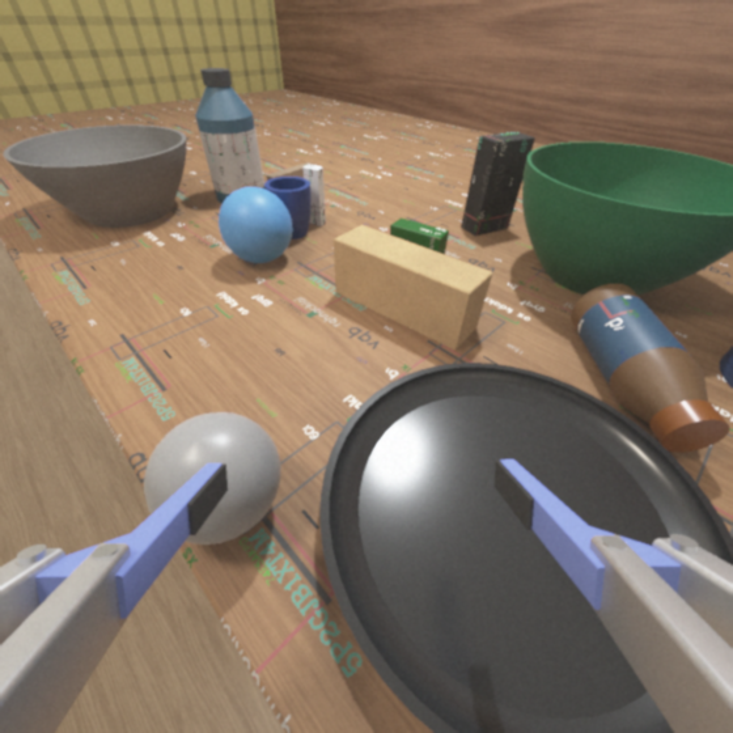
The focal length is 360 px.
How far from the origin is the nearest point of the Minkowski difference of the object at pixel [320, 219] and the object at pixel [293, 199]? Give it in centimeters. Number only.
0.7
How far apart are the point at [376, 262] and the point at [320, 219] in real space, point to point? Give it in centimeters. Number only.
18.0
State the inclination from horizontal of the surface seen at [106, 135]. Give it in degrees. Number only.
73
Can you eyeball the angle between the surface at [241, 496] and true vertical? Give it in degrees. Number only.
28
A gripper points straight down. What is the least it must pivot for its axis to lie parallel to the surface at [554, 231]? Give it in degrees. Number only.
20
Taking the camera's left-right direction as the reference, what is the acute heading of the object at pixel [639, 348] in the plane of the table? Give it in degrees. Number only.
88
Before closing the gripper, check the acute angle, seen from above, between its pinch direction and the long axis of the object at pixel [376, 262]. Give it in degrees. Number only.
40
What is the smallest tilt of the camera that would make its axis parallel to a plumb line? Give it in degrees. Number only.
46
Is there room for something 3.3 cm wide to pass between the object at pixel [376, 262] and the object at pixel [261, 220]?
Yes.
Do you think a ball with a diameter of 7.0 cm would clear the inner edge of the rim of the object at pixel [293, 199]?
No.
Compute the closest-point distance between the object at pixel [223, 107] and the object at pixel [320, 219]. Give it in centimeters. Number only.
9.4
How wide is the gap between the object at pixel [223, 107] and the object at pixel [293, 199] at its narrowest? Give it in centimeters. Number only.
8.3
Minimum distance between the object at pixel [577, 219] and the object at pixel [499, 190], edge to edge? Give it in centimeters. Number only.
2.5
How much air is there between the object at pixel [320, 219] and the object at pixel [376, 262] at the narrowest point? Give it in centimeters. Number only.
11.9
